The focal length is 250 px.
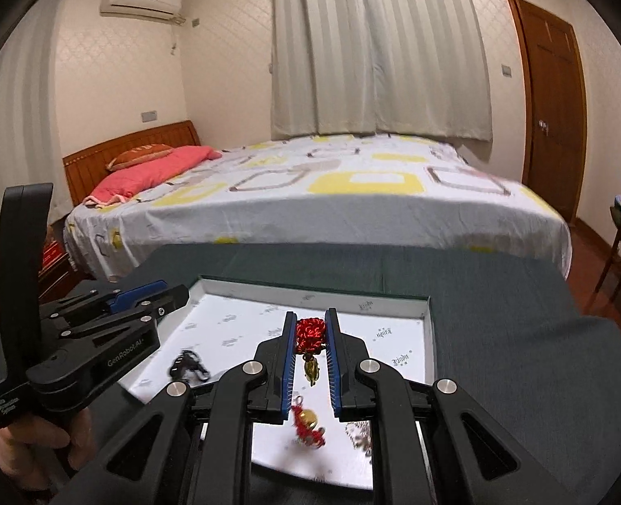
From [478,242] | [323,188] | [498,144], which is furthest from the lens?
[498,144]

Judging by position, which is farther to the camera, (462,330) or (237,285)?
(237,285)

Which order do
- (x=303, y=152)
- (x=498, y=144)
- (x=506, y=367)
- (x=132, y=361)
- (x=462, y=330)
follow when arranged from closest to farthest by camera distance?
1. (x=132, y=361)
2. (x=506, y=367)
3. (x=462, y=330)
4. (x=303, y=152)
5. (x=498, y=144)

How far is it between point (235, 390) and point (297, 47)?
2.031m

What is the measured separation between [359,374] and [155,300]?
0.147m

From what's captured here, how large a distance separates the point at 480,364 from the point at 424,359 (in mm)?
67

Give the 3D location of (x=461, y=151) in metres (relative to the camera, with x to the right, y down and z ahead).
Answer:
(1.116, -0.756, 1.500)

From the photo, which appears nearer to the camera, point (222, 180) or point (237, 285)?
point (237, 285)

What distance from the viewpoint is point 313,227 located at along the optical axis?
51.4cm

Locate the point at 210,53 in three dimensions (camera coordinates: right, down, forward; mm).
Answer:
(-883, -1756, 1548)

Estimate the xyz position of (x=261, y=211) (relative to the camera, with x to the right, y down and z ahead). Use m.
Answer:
(-0.110, -0.091, 0.547)

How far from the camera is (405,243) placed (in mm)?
465

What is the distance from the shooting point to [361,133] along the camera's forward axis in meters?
1.616

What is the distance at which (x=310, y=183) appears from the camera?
1.945ft

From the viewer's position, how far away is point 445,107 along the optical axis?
1.321 meters

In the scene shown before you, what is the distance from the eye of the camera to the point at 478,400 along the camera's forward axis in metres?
0.169

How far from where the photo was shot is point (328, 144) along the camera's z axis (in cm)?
132.7

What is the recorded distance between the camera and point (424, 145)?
121.5 centimetres

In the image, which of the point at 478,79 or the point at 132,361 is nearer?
the point at 132,361

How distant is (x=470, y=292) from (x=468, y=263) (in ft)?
0.303

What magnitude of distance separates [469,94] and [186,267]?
192.7 centimetres

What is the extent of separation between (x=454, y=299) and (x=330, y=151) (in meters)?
0.945

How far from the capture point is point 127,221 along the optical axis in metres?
0.704
